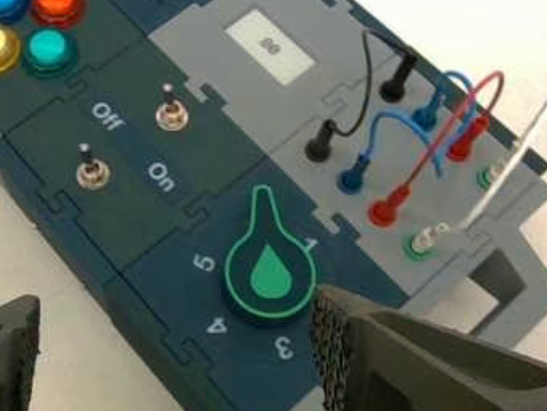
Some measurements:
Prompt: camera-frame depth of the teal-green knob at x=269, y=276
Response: 31.5 cm

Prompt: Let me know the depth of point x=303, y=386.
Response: 32.0 cm

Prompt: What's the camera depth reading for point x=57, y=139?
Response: 34.6 cm

